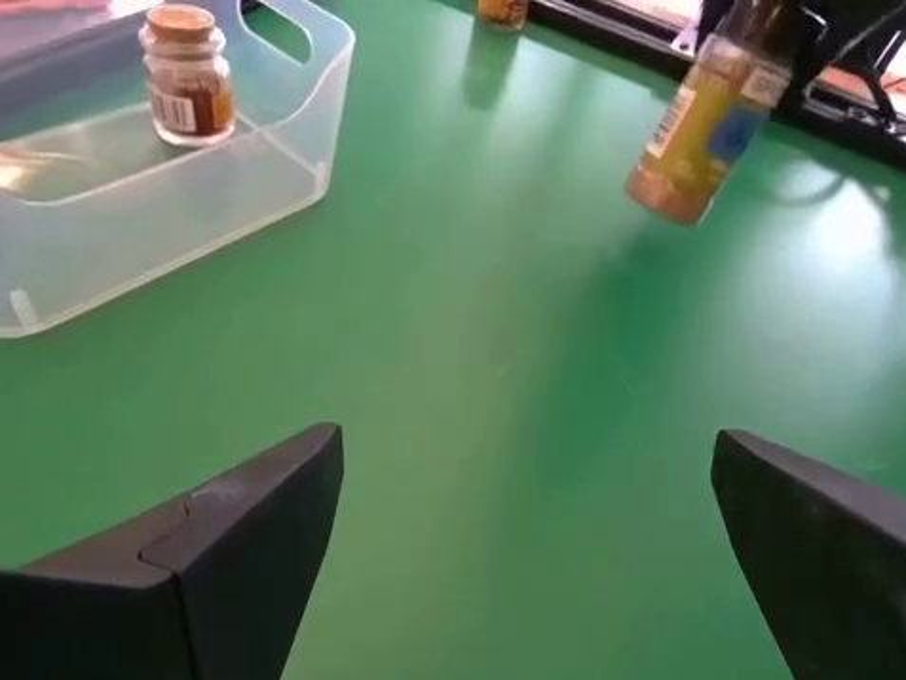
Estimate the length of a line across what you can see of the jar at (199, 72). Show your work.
Physical size ≈ 3.9 cm
Edges: (148, 81), (229, 68)
Apparent size = √((229 − 148)² + (81 − 68)²) = 82 px
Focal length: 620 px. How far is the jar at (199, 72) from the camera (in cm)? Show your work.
Depth = focal length × physical size / apparent size = 620 × 3.9 / 82 = 29.5 cm
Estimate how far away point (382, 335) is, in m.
0.272
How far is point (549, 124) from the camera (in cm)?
41.6
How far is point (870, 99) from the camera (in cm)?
49.2
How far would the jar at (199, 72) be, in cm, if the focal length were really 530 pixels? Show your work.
Depth = focal length × physical size / apparent size = 530 × 3.9 / 82 = 25.2 cm
